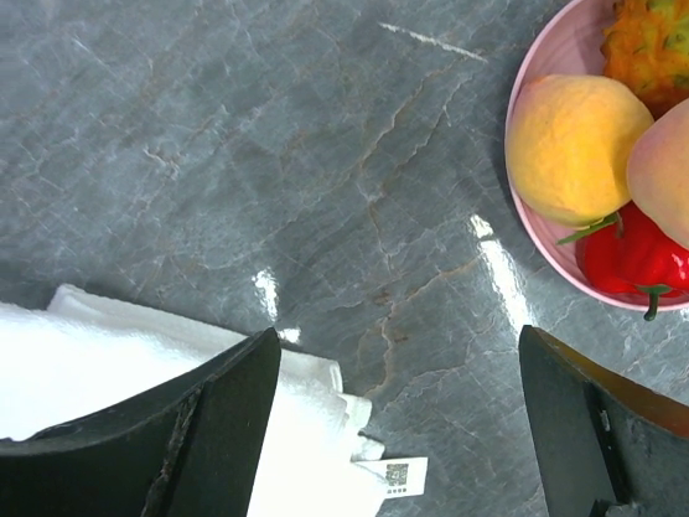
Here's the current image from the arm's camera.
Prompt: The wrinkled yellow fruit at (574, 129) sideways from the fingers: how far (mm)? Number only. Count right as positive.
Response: +82

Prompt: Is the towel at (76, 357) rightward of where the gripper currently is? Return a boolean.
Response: False

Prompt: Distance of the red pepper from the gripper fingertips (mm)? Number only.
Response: 168

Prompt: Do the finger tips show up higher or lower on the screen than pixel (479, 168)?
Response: Lower

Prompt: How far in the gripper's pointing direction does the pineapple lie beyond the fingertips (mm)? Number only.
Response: 143

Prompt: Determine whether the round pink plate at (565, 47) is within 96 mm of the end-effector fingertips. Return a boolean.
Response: False

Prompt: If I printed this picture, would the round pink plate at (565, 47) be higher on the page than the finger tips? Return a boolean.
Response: True

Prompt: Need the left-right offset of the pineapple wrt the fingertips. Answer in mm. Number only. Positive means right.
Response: +130

